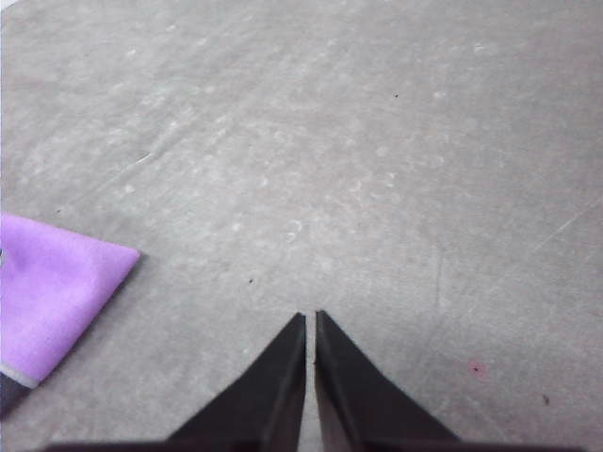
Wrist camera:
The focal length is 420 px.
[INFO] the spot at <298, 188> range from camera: 36.6 cm
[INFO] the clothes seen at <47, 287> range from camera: 31.1 cm
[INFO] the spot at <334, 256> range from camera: 31.4 cm
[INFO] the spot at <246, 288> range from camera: 30.9 cm
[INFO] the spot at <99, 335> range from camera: 30.4 cm
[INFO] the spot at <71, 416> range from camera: 26.9 cm
